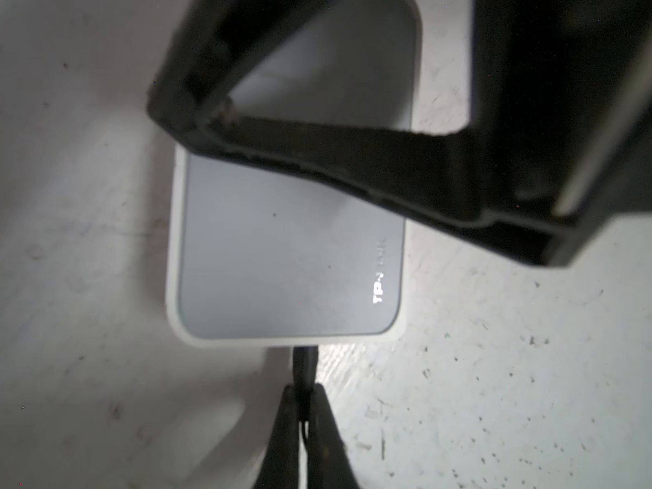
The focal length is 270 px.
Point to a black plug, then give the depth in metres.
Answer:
(304, 364), 0.092 metres

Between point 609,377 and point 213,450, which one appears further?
point 609,377

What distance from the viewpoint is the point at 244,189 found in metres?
0.07

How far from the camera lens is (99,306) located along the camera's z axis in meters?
0.08

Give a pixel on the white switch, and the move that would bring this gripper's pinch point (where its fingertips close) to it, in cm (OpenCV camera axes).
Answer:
[284, 254], offset (-0.3, -4.6, -1.6)

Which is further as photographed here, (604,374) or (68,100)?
(604,374)

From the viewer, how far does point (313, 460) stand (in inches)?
2.56

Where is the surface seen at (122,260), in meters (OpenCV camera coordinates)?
(-0.062, 0.005, 0.078)

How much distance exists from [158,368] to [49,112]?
7.7 centimetres

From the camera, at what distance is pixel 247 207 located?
7.5 cm

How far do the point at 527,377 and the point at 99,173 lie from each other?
19.2cm

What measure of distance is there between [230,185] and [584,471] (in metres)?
0.22

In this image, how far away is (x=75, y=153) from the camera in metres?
0.07

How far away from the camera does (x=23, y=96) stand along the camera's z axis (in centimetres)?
6.8

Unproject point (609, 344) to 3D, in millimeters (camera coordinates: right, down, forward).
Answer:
(150, 50, 162)

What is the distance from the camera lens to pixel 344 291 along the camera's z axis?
0.08m

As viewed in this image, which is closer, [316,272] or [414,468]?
[316,272]

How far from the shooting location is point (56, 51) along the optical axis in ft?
0.23
